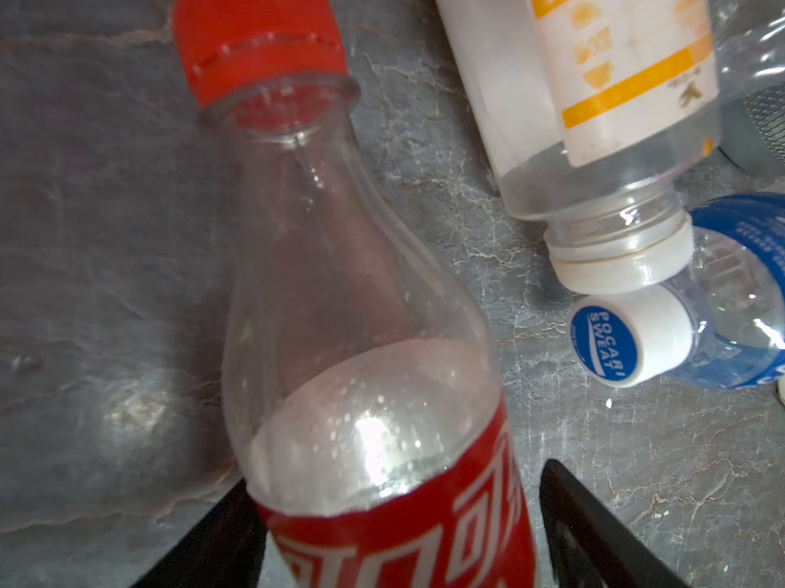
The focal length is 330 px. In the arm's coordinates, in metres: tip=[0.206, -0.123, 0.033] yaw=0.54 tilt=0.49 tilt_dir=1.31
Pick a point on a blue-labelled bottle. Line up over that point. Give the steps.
Blue-labelled bottle: at (768, 297)
Where the gripper would land: (375, 431)
Gap right in the image: about 0.105 m
Gap up in the image: about 0.049 m
Image right, in the arm's axes = (cos(yaw), sin(yaw)) = (cos(0.54), sin(0.54)) = (0.858, 0.514)
Image up, in the arm's axes = (-sin(yaw), cos(yaw)) = (-0.514, 0.858)
Move = gap right * image right + gap up * image up = 0.105 * (0.858, 0.514) + 0.049 * (-0.514, 0.858) = (0.065, 0.096) m
New position = tip + move = (0.206, -0.123) + (0.065, 0.096) = (0.271, -0.027) m
Length of the move = sqrt(0.065^2 + 0.096^2) = 0.116 m
Lined up already (within 0.02 m)? 0.116 >= 0.02, so no
